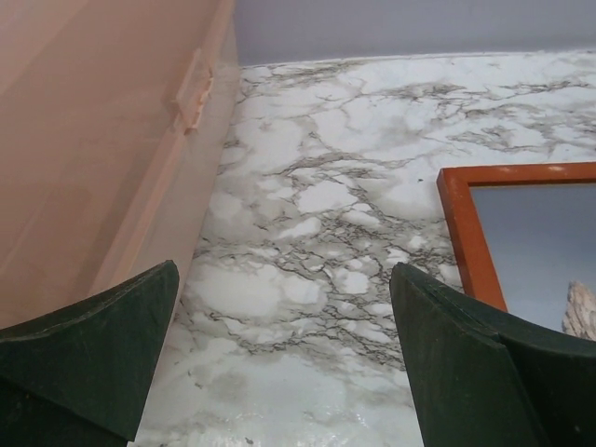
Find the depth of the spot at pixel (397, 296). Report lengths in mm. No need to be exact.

139 mm

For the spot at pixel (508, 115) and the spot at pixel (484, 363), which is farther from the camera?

the spot at pixel (508, 115)

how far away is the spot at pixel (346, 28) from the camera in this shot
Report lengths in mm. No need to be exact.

488 mm

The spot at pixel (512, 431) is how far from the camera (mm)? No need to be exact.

70 mm

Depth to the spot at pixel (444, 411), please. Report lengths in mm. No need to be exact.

96 mm

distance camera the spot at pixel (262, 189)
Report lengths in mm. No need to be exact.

376 mm

